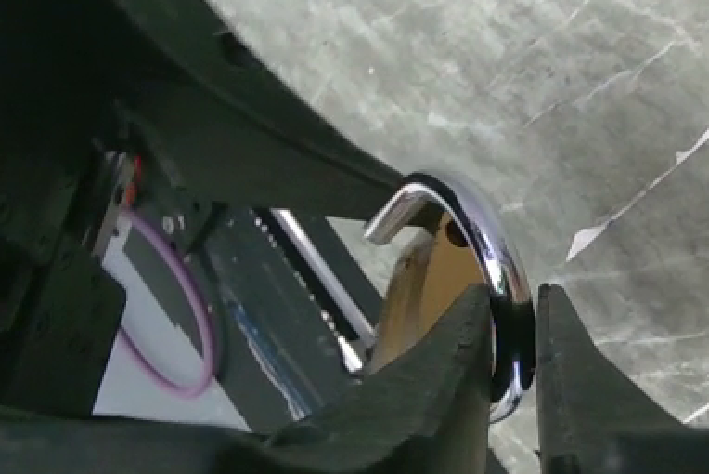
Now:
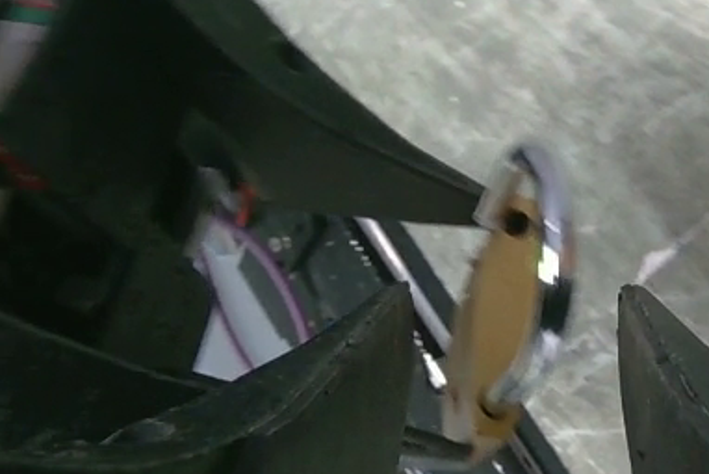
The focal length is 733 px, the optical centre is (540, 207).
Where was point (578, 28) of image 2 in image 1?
[507, 0]
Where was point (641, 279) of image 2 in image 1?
[569, 260]
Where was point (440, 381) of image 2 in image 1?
[356, 365]
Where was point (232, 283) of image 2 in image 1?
[121, 270]
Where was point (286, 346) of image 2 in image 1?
[186, 336]
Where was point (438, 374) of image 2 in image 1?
[354, 357]
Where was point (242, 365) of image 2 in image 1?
[129, 355]
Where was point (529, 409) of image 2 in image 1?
hidden
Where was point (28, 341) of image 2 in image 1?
moved
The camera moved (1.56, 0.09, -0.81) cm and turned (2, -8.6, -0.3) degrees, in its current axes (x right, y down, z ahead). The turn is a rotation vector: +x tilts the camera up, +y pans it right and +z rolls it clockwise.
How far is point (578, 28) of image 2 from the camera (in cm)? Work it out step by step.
In image 1: (507, 0)
Lens distortion: small
Without the rotation = (507, 0) rotated by (-2, 8.6, 0.3) degrees = (618, 27)
Disparity in x = 618 - 578 = 40 px
Pixels from centre = 618 - 540 = 78 px
Depth = (focal length * move right - pixels from centre * move ahead) / disparity = (733 * 1.56 - 78 * (-0.81)) / 40 = (1143.48 - (-63.18)) / 40 = 1206.66 / 40 = 30.2 cm
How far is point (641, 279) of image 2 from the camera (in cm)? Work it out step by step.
In image 1: (569, 260)
Lens distortion: small
Without the rotation = (569, 260) rotated by (-2, 8.6, 0.3) degrees = (681, 287)
Disparity in x = 681 - 641 = 40 px
Pixels from centre = 681 - 540 = 141 px
Depth = (focal length * move right - pixels from centre * move ahead) / disparity = (733 * 1.56 - 141 * (-0.81)) / 40 = (1143.48 - (-114.21)) / 40 = 1257.69 / 40 = 31.4 cm
